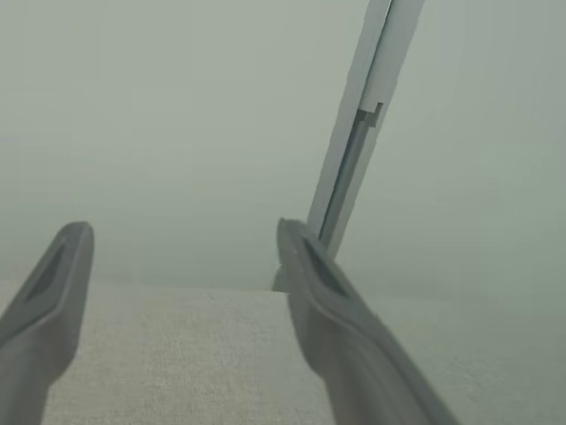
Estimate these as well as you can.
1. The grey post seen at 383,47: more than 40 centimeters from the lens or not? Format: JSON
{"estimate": true}
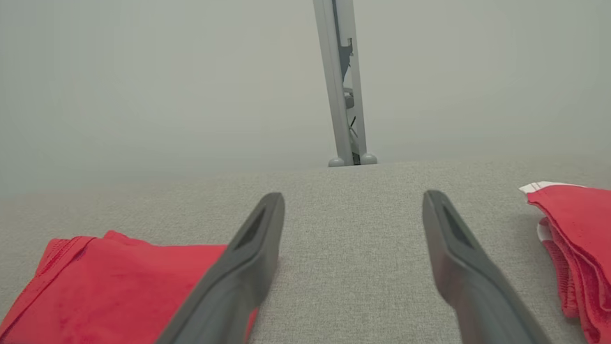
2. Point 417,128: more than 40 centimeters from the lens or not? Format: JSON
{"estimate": true}
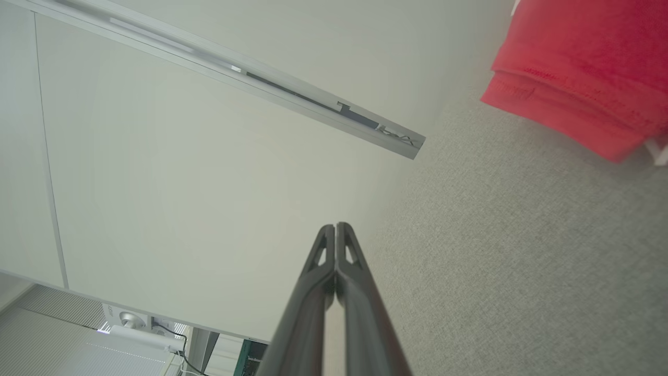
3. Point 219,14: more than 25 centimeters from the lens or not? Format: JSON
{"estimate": true}
